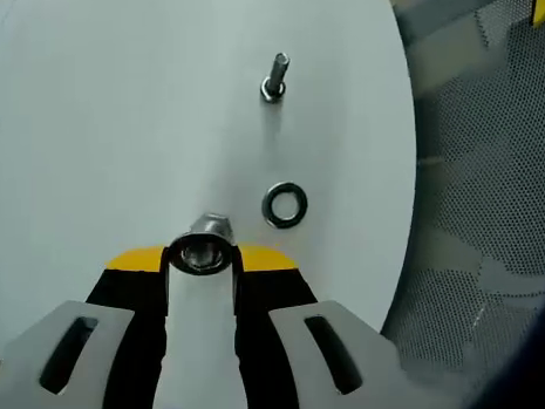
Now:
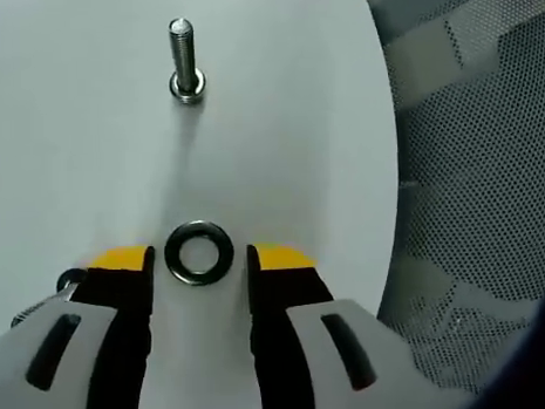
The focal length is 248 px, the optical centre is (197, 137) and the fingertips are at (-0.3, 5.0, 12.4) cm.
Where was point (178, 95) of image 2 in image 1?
[266, 96]
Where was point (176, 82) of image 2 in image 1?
[264, 86]
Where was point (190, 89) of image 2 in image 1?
[274, 91]
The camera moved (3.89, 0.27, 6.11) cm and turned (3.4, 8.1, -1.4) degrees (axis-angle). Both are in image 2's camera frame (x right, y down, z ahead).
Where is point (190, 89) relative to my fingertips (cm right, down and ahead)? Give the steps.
In image 1: (274, 91)
Lens distortion: too large to triangulate
Depth ≈ 13.4 cm
Right of the camera = (x - centre x) · depth / focal length = (190 - 197) · 13.4 / 248 = -0.4 cm
Down from the camera = (y - centre y) · depth / focal length = (89 - 137) · 13.4 / 248 = -2.6 cm
From the fingertips = (right, down, depth) - fingertips = (-0.4, -2.6, 13.4) - (-0.3, 5.0, 12.4) = (-0.1, -7.6, 1.0) cm
Is that point where the fingertips would close? no
